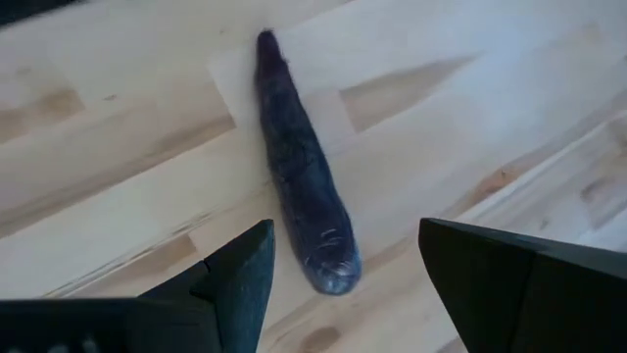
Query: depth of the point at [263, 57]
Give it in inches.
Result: 7.4
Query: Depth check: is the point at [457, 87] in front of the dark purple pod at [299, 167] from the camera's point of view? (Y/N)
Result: N
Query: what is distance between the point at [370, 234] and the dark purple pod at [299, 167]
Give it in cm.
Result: 8.4
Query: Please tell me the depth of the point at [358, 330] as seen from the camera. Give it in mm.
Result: 232
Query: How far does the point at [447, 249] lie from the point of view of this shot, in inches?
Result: 3.4
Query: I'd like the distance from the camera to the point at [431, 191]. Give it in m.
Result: 0.240
